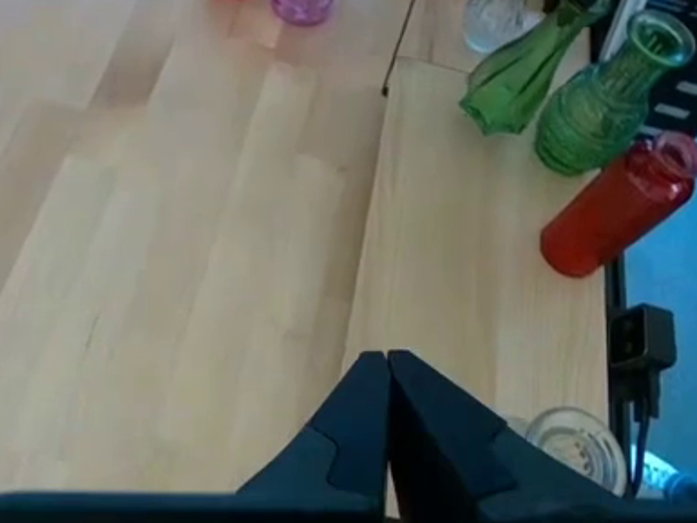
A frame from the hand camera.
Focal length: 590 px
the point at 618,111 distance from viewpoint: 45.0 cm
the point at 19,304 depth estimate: 42.5 cm
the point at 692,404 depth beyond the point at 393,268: 98.8 cm
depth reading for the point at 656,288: 156.2 cm
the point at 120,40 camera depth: 54.5 cm
